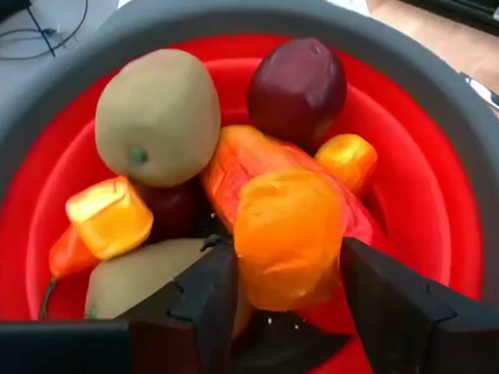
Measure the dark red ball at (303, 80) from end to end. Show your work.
Actual span ≈ 4.3 cm
Edges: (275, 136), (322, 43)
Span in the image = √((322 - 275)² + (136 - 43)²) = 104 px
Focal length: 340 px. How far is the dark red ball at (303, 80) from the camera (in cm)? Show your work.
Distance from the camera = focal length · actual span / span in the image = 340 · 4.3 / 104 = 14.1 cm
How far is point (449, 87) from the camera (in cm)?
13.1
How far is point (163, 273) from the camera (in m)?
0.116
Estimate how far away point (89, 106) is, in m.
0.161
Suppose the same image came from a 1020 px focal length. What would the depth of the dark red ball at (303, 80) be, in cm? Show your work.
Distance from the camera = focal length · actual span / span in the image = 1020 · 4.3 / 104 = 42.2 cm
